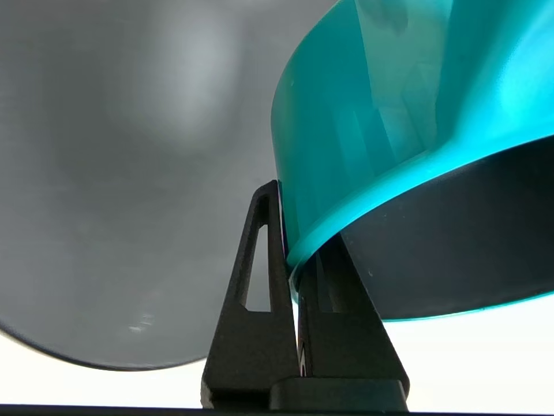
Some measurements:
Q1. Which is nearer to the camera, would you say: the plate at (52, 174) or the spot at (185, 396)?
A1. the plate at (52, 174)

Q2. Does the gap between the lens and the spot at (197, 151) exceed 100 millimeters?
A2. yes

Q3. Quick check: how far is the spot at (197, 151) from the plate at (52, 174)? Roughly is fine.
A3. 63 millimeters

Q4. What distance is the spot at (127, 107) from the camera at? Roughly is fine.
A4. 142 millimeters

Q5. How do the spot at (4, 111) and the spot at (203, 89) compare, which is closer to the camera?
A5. the spot at (4, 111)

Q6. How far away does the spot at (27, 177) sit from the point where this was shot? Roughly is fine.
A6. 121 millimeters

